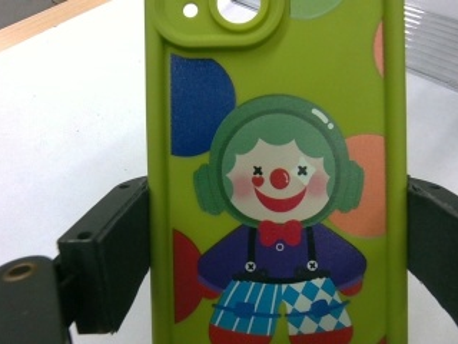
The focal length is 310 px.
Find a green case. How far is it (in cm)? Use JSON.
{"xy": [276, 171], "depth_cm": 8.1}
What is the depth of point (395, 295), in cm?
8.3
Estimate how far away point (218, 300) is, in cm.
8.1
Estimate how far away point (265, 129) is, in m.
0.081
